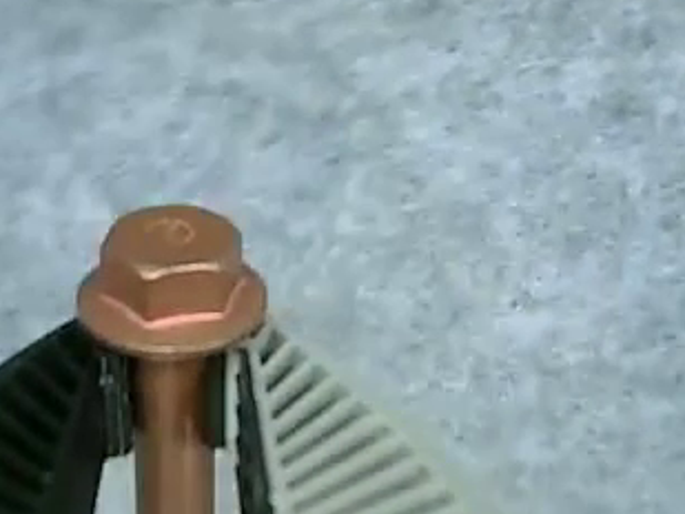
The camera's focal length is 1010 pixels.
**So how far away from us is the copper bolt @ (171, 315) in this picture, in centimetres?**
10.7 cm.

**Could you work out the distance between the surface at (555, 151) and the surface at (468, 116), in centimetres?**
1.4 cm.

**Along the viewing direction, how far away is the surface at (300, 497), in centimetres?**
9.3 cm.

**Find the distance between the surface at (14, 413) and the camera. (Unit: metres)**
0.100 m.

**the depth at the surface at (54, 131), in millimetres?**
136 mm.

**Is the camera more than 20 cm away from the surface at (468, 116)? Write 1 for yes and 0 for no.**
0

